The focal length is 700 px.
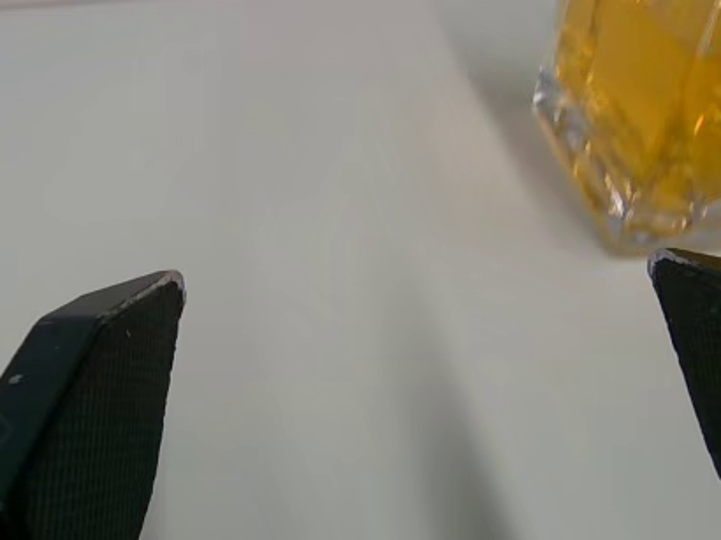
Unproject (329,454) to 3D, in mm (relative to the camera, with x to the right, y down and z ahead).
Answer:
(-7, 41, 160)

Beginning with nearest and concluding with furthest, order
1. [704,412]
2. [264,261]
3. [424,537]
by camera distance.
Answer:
[704,412] → [424,537] → [264,261]

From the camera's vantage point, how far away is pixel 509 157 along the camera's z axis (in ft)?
0.801

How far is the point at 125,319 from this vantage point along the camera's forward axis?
80 millimetres

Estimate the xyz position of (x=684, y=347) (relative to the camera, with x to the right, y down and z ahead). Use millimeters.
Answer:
(43, 10, 94)

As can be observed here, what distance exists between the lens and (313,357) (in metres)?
0.178

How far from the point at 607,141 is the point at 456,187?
0.050m

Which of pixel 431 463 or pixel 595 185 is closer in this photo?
pixel 431 463

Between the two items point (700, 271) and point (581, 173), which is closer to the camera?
point (700, 271)

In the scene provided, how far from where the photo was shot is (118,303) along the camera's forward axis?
8.2 cm

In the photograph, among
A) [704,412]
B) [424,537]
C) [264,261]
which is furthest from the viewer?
[264,261]

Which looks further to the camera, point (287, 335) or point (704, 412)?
point (287, 335)

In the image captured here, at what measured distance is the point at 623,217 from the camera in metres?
0.209

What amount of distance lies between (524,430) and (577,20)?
133 mm

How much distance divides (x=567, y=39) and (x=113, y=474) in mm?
205

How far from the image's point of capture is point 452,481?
0.520ft

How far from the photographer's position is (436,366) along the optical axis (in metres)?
0.180

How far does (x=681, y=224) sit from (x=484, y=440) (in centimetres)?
9.6

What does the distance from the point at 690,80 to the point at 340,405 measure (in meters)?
0.121

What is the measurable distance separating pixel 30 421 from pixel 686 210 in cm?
19.3

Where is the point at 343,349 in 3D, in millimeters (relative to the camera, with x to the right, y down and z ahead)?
(-4, 20, 182)

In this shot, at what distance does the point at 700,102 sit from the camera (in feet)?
0.591

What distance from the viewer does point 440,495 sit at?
6.15 inches
